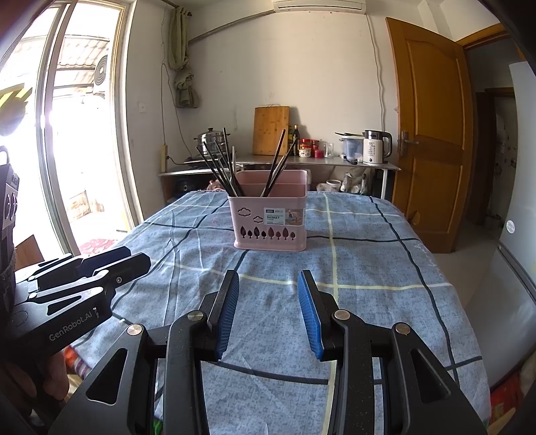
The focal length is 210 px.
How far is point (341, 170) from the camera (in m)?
1.670
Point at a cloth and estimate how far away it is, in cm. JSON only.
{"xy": [268, 384], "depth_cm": 16.8}
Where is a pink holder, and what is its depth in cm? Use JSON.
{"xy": [272, 222], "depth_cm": 38.9}
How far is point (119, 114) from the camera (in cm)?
108.5
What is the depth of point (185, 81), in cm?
148.9
